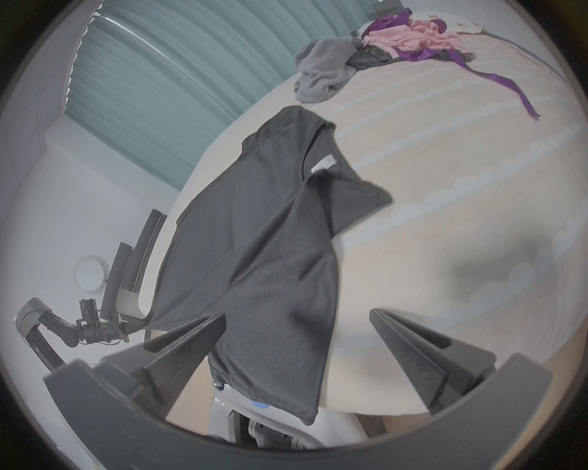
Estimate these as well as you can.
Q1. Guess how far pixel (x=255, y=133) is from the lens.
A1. 13.6 inches.

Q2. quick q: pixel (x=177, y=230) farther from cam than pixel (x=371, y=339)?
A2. Yes.

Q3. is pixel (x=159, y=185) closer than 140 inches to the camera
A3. Yes.

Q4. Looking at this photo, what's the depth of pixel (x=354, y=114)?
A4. 7.7 inches.

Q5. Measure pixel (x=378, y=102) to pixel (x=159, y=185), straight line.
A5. 122.0 inches.

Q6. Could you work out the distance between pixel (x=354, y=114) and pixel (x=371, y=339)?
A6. 10.9 inches.

